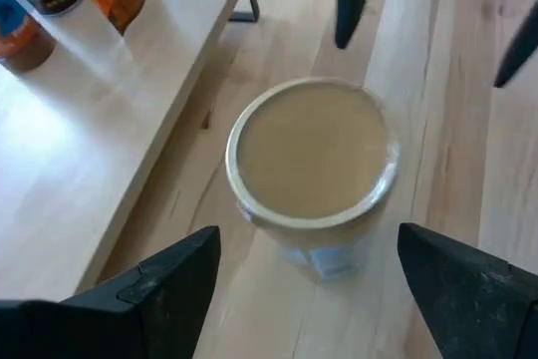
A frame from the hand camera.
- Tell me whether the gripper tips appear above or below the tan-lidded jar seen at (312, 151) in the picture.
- below
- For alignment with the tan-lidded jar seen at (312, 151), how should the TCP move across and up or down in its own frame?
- right: 0.3 centimeters / up: 2.7 centimeters
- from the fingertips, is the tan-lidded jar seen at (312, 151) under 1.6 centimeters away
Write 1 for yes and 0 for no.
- 0
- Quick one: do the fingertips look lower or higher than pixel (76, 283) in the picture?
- higher
